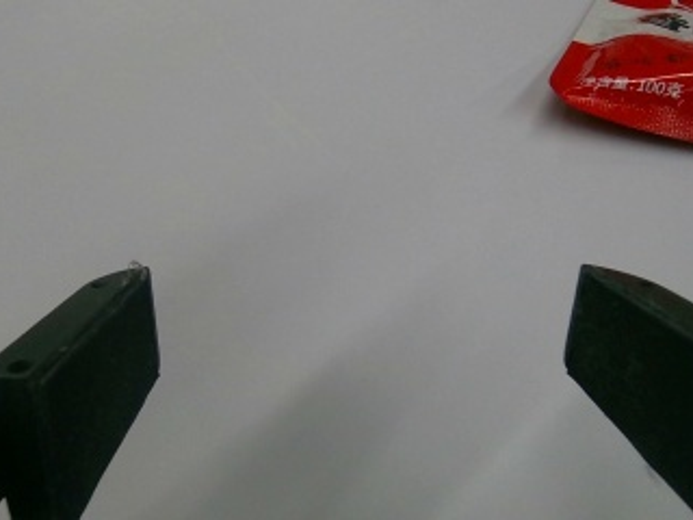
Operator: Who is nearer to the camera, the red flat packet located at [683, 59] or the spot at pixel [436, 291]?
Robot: the spot at pixel [436, 291]
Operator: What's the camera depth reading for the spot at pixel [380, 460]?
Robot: 0.135 m
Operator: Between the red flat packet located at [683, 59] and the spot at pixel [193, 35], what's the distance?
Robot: 0.243 m
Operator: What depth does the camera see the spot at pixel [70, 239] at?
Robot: 0.181 m
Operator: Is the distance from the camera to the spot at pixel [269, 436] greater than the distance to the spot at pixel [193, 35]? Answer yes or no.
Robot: no
